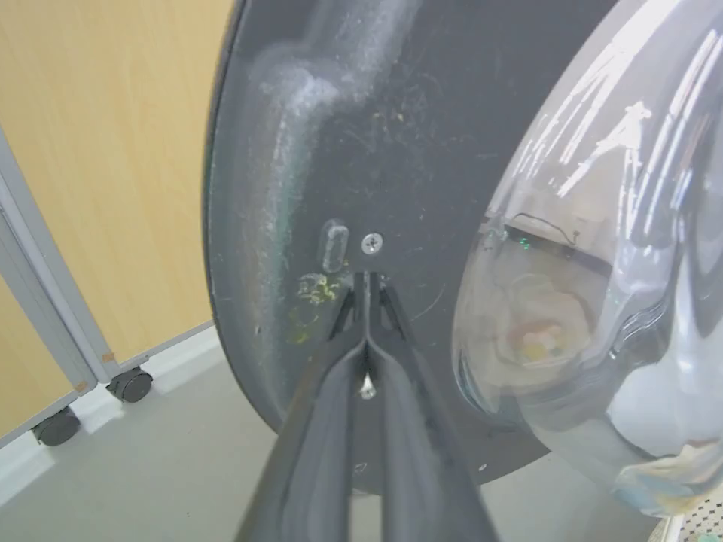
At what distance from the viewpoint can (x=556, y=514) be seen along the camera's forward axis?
1.721 ft

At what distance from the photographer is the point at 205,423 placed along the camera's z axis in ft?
2.268

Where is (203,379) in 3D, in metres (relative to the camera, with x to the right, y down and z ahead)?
(-0.327, 0.223, 0.776)

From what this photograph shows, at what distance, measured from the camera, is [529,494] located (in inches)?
21.66

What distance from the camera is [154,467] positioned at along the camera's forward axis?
0.634 metres

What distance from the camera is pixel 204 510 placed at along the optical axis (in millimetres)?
556

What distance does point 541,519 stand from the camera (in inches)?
20.52

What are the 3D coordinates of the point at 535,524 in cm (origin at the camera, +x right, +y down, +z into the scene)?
(24.8, 36.5, 51.7)

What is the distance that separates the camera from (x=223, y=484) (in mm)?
589

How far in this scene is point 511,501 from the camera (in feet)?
1.786

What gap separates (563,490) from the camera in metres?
0.550
